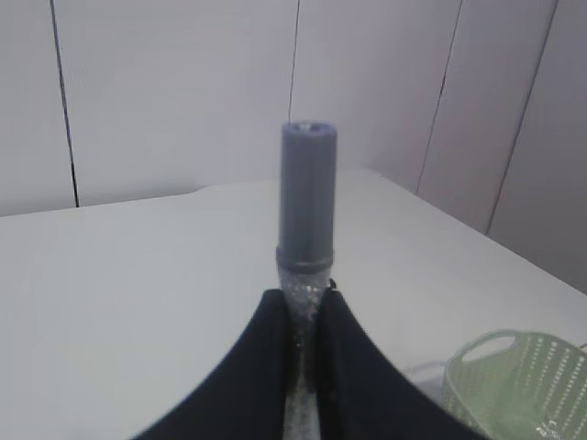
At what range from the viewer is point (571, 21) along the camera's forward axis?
1.05 meters

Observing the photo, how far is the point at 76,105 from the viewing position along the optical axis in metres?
0.72

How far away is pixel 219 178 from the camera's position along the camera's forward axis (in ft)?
2.92

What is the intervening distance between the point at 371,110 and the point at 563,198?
548 mm

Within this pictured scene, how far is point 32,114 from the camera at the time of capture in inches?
27.56

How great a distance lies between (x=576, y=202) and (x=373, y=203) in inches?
22.39

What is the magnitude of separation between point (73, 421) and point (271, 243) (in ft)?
1.21

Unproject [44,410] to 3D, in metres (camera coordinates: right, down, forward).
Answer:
(-0.223, 0.184, 0.407)

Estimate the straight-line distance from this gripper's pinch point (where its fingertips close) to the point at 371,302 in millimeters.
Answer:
490

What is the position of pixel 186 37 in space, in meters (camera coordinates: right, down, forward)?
(-0.178, -0.277, 0.752)

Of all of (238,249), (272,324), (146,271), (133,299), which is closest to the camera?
(272,324)

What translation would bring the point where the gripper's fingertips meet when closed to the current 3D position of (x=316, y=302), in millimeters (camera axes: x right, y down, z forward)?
(3, -8, -12)

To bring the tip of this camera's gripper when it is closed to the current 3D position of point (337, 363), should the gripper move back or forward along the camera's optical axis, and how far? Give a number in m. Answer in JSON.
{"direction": "back", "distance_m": 0.038}

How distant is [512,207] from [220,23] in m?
0.93

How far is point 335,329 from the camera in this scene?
95 mm

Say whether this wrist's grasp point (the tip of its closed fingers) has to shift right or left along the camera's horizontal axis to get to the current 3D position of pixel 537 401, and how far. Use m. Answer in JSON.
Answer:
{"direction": "right", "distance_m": 0.231}

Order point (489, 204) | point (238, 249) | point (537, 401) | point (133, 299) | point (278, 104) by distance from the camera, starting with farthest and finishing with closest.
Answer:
point (489, 204), point (278, 104), point (238, 249), point (133, 299), point (537, 401)

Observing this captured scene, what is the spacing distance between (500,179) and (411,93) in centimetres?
44.2

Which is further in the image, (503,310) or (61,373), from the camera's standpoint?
(503,310)

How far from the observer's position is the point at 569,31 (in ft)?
3.48

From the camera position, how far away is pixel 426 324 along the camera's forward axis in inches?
22.12

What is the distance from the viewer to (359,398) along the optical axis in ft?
0.23

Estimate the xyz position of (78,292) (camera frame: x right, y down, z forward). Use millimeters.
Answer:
(-265, 109, 559)

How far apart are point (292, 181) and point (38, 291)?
561mm

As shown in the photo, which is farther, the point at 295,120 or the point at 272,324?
the point at 295,120

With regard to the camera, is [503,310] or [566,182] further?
[566,182]

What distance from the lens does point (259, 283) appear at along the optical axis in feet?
1.99
